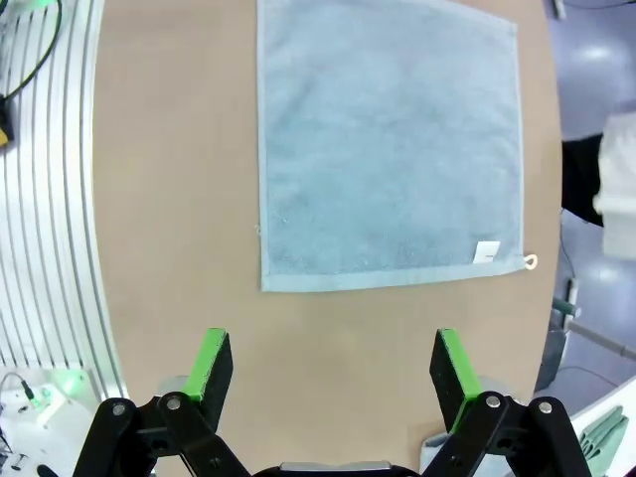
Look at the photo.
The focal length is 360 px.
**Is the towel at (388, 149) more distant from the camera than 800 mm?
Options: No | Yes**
No

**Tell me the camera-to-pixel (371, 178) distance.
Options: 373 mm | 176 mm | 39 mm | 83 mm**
373 mm

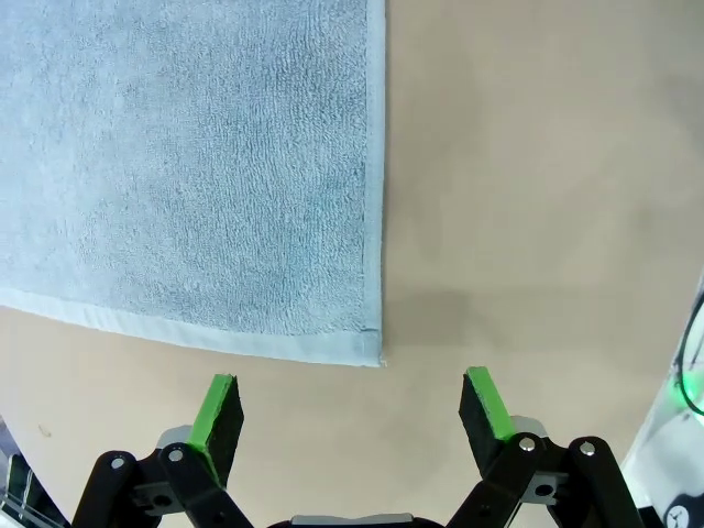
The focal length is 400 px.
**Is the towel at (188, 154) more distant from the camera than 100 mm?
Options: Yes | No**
Yes

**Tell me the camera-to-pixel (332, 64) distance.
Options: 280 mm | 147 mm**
147 mm

